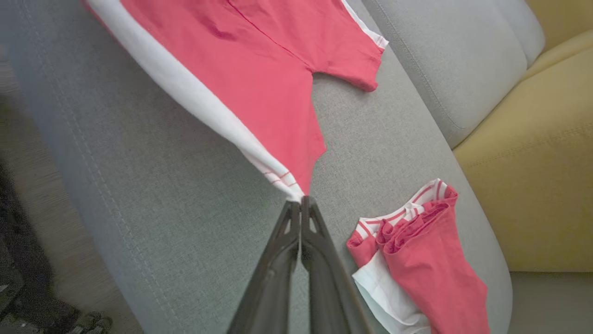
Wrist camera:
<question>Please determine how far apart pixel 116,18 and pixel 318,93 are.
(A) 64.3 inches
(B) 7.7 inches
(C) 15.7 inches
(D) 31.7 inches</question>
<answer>B</answer>
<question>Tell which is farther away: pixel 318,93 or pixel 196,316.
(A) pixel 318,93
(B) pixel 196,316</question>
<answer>A</answer>
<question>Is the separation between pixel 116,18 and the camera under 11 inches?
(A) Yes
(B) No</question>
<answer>A</answer>
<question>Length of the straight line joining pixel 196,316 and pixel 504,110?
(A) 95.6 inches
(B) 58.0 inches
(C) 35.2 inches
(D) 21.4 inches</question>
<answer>C</answer>
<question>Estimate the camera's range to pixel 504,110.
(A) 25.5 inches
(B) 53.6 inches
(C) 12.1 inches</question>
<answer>A</answer>
